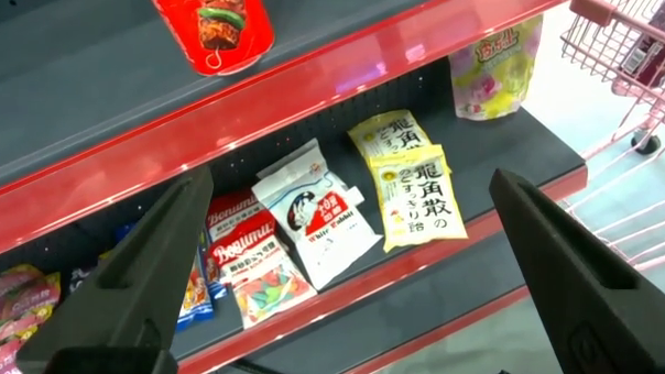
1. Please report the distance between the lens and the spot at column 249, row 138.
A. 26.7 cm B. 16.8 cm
A
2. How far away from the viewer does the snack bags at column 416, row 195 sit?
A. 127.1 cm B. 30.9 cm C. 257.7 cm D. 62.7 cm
D
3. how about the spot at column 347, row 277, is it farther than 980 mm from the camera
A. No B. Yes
A
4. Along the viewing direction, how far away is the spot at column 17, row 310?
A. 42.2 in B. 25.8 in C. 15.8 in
B
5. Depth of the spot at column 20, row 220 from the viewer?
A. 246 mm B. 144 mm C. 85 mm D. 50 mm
A
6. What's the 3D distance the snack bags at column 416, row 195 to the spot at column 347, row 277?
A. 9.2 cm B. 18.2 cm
B
